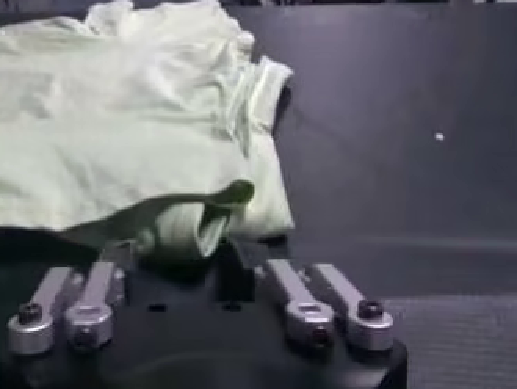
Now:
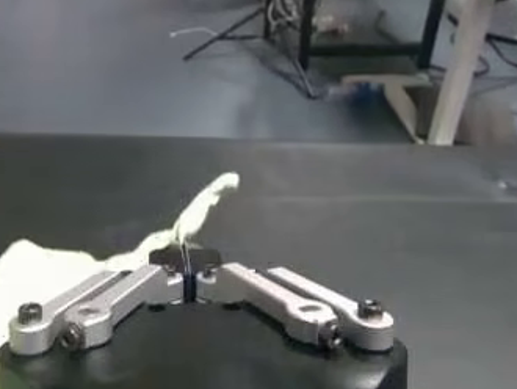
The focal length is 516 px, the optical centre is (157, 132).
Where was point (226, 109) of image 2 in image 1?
hidden
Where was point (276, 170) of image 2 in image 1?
[275, 13]
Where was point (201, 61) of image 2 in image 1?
hidden
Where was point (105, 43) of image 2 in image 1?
hidden
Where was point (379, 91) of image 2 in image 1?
hidden
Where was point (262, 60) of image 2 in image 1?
hidden
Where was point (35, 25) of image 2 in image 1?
hidden
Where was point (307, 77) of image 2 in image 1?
hidden
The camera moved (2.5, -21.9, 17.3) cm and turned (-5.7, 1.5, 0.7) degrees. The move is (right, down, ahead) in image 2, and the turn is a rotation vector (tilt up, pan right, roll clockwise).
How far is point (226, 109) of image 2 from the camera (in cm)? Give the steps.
In image 1: hidden, so can't triangulate
Depth ~ 195.0 cm
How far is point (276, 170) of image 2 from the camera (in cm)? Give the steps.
In image 1: (275, 13)
Lens distortion: small
With the camera's turn undone = (275, 13) rotated by (5.7, -1.5, -0.7) degrees = (262, -43)
Disparity in y = -43 - 170 = -213 px
Pixels from centre = -43 - 132 = -175 px
Depth = (focal length * move down - pixels from centre * move ahead) / disparity = (516 * (-21.9) - (-175) * 17.3) / (-213) = (-11300.4 - (-3027.5)) / (-213) = -8272.9 / (-213) = 38.8 cm
